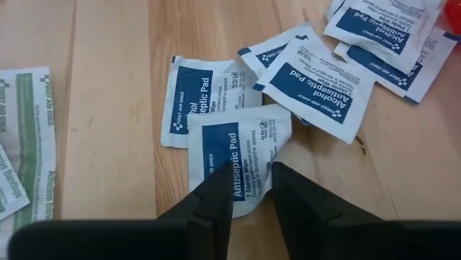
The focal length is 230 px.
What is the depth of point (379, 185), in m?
0.10
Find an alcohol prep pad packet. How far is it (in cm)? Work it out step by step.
Position in the image: (320, 87)
Edge pixels: (274, 61), (364, 111)
Apparent size = √((364 - 274)² + (111 - 61)²) = 103 px
Real size ≈ 4.7 cm
Distance = focal length · real size / apparent size = 230 · 4.7 / 103 = 10.5 cm
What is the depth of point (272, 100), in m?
0.11
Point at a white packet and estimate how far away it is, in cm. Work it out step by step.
Position in the image: (240, 136)
Edge pixels: (238, 109), (242, 215)
Apparent size = √((242 - 238)² + (215 - 109)²) = 106 px
Real size ≈ 4.5 cm
Distance = focal length · real size / apparent size = 230 · 4.5 / 106 = 9.8 cm
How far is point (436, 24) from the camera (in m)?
0.12
